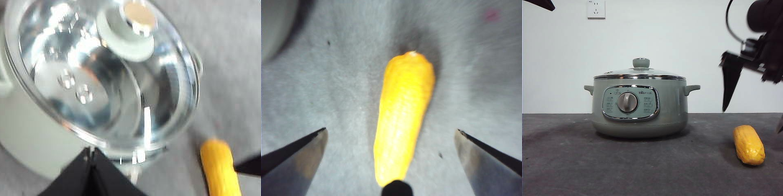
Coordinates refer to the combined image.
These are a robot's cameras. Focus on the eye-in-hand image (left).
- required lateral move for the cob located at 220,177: Right.
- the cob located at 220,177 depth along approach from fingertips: 29.7 cm.
